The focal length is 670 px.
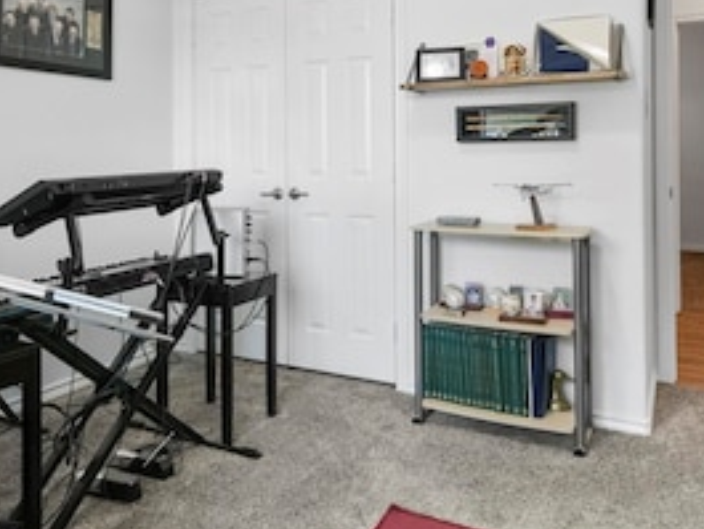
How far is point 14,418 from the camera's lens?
2.84 meters

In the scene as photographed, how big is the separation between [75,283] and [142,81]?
1886mm

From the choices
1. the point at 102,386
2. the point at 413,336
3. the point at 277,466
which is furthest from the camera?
the point at 413,336

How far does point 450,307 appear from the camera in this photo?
9.99 feet

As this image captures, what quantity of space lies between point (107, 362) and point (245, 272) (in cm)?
99

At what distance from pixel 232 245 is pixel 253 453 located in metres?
1.34

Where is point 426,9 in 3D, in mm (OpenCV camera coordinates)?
(350, -1240, 3083)

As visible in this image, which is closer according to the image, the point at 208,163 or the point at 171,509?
the point at 171,509

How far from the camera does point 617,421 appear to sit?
3.00 meters

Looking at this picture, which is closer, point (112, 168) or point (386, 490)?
point (386, 490)

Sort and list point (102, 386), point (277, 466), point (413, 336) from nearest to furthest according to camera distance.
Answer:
point (102, 386) → point (277, 466) → point (413, 336)

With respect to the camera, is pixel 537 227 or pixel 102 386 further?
pixel 537 227

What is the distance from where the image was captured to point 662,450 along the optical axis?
9.20 ft

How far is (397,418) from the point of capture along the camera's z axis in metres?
3.10

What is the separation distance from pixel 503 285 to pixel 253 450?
1.30 meters

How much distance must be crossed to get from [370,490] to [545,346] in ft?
3.06

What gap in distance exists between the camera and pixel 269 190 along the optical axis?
363 cm

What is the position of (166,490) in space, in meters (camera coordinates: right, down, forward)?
(-0.66, 0.75, 2.45)

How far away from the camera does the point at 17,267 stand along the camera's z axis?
116 inches

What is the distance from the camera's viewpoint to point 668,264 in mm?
3448

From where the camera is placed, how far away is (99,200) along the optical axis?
2.03 meters

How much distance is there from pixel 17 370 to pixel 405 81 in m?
2.11

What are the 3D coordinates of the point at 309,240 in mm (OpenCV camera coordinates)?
(-241, -155, 3594)
